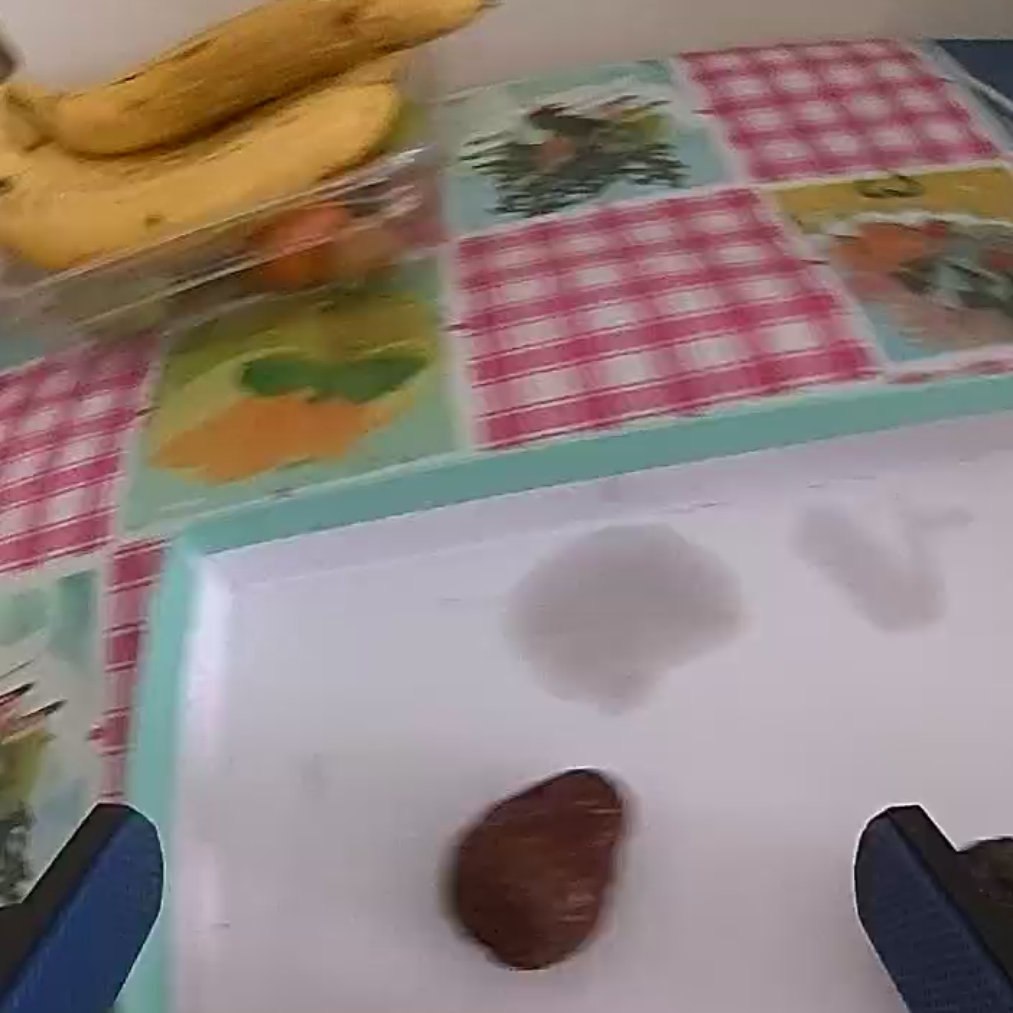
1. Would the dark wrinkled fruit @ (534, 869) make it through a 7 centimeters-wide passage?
Yep.
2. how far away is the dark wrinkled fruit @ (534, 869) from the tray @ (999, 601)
13.7 centimeters.
